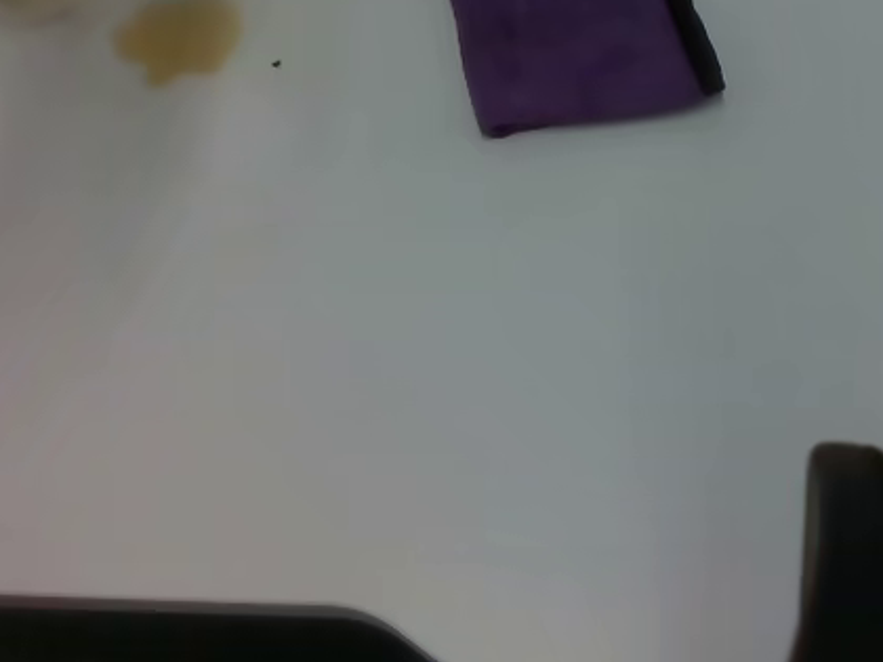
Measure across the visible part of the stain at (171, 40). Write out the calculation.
True span ≈ 5.4 cm
Edge pixels: (119, 53), (237, 24)
Span in the image = sqrt((237 - 119)^2 + (53 - 24)^2) = 122 px
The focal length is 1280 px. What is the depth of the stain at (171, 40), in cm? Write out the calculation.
Depth = focal length * true span / span in the image = 1280 * 5.4 / 122 = 56.7 cm
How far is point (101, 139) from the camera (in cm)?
56.3
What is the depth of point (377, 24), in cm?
59.8
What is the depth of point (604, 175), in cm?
55.5
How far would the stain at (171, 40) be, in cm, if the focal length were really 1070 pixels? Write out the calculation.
Depth = focal length * true span / span in the image = 1070 * 5.4 / 122 = 47.4 cm
